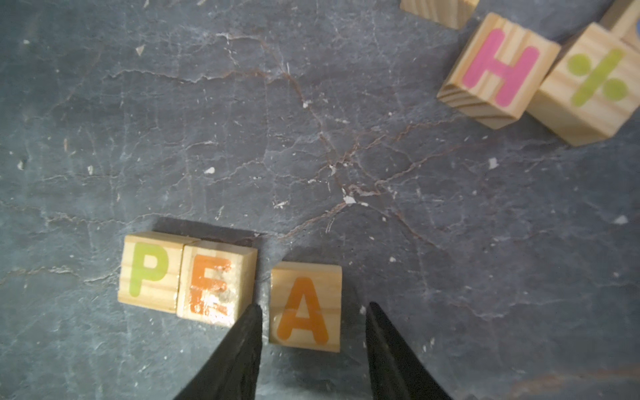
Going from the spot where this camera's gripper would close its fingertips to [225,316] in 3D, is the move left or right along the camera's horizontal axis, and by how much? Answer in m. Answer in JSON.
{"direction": "left", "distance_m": 0.039}

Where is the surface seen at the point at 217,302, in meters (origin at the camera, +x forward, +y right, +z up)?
(0.098, -0.042, -0.044)

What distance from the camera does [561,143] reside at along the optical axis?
96 mm

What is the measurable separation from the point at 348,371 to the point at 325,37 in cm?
14.9

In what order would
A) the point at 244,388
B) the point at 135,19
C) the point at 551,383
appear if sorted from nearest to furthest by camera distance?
the point at 244,388
the point at 551,383
the point at 135,19

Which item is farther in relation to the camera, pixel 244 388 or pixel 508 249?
pixel 508 249

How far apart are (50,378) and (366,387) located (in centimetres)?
17.0

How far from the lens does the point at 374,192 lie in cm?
10.5

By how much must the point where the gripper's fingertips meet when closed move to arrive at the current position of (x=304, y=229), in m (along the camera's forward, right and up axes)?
(0.013, -0.005, 0.034)

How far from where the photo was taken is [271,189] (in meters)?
0.11

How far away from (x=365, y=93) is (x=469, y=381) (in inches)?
5.06

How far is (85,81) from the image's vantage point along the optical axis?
0.13 meters

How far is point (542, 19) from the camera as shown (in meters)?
0.10

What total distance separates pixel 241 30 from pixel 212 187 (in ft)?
0.25

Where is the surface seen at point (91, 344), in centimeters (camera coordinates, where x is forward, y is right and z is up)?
(12.0, -12.0, -7.6)

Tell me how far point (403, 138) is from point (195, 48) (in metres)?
0.12

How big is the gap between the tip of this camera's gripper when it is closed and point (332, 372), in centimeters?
2.9

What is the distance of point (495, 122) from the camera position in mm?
95

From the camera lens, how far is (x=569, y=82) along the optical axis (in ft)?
0.28

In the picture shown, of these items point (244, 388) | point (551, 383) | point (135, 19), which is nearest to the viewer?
point (244, 388)

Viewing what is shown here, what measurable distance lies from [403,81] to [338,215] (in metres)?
0.07

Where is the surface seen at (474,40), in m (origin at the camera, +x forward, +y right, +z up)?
(0.089, 0.064, 0.057)

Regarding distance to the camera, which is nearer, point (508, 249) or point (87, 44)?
point (508, 249)

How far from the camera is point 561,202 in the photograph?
0.10 meters

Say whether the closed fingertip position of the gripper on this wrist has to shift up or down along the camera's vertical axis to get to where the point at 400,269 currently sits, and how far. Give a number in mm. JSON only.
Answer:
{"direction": "up", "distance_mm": 18}

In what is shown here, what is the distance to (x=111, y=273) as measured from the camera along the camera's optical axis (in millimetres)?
120
